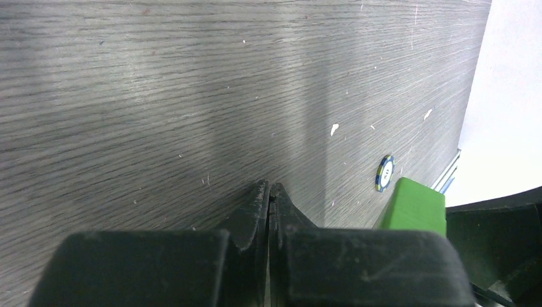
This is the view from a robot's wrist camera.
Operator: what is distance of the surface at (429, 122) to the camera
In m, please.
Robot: Its depth is about 0.370 m.
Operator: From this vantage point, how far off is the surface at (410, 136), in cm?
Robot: Approximately 32.2 cm.
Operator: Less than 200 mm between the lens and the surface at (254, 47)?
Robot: yes
